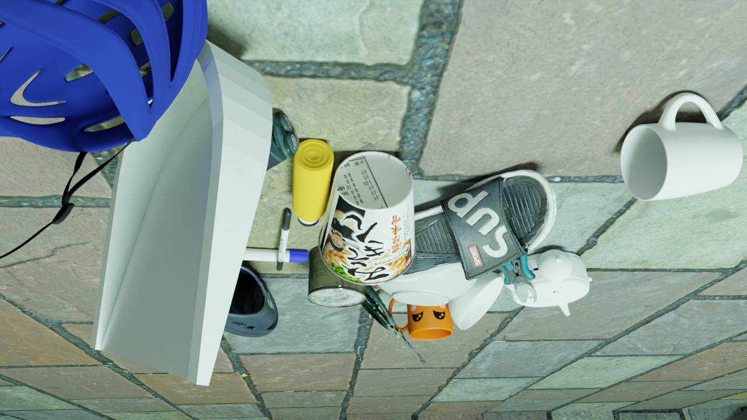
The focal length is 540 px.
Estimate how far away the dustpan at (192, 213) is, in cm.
42.8
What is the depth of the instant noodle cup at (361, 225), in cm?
62.6
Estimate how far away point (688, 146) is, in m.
0.520
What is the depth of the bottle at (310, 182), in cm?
63.2
